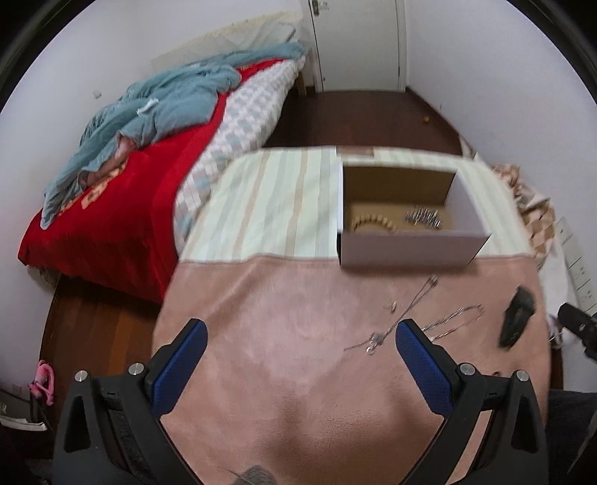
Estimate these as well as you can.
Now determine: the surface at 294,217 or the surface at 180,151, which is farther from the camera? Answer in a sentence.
Of the surface at 294,217 and the surface at 180,151, the one farther from the camera is the surface at 180,151.
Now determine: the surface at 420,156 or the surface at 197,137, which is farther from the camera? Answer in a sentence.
Of the surface at 420,156 and the surface at 197,137, the one farther from the camera is the surface at 197,137.
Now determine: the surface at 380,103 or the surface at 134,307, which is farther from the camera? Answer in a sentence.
Of the surface at 380,103 and the surface at 134,307, the one farther from the camera is the surface at 380,103.
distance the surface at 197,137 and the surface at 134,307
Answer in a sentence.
As the crow flies, the surface at 197,137 to the surface at 134,307 is 31.2 inches.
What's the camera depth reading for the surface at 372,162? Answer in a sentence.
From the viewpoint of this photo, the surface at 372,162 is 15.5 inches away.
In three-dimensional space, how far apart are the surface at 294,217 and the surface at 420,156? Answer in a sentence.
The distance from the surface at 294,217 to the surface at 420,156 is 11.7 inches.
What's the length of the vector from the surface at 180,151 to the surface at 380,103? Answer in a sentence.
The distance of the surface at 180,151 from the surface at 380,103 is about 72.1 inches.
